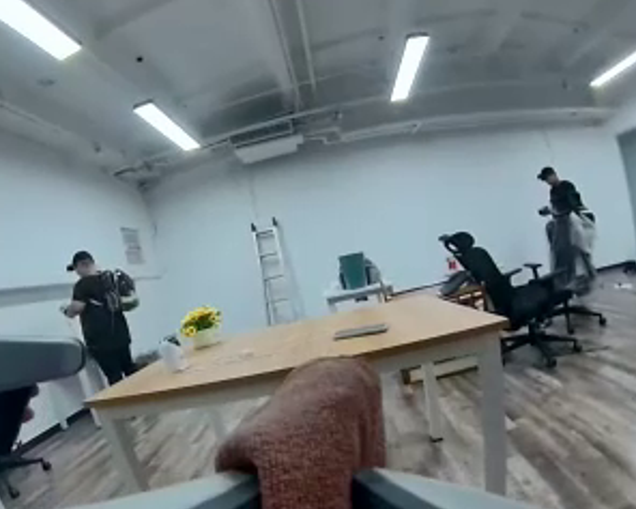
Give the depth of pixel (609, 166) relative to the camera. Looks like 467.9 cm.
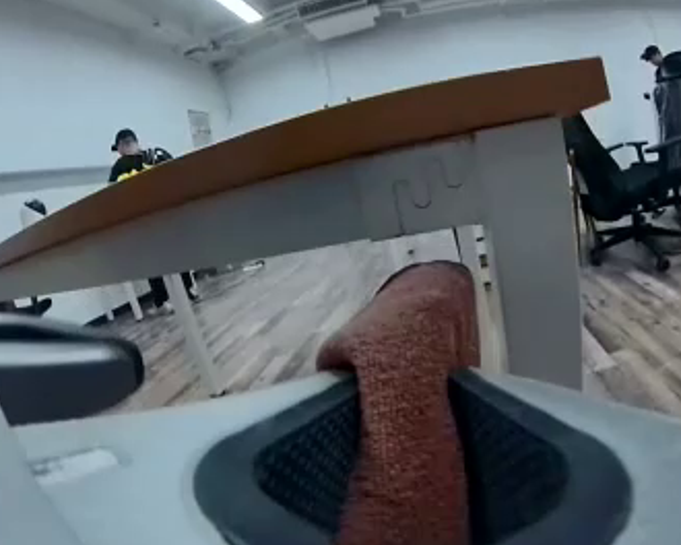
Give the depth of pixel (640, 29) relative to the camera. Looks like 221.2 cm.
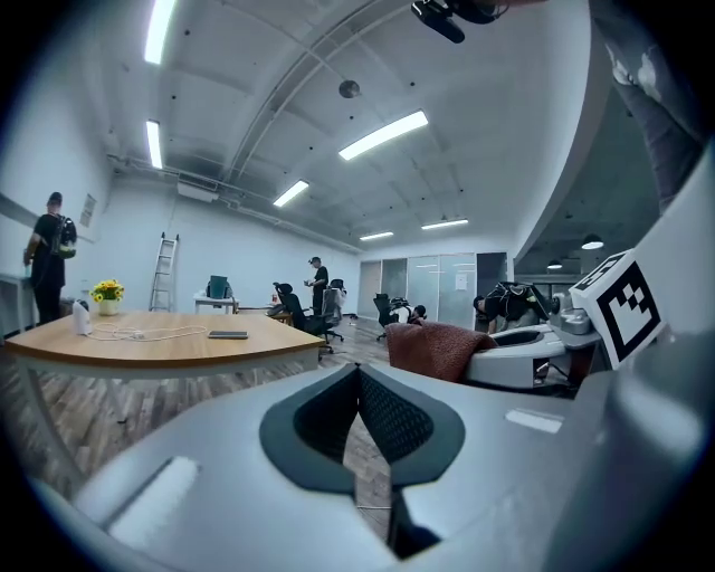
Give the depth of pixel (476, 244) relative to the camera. Looks like 432.5 cm.
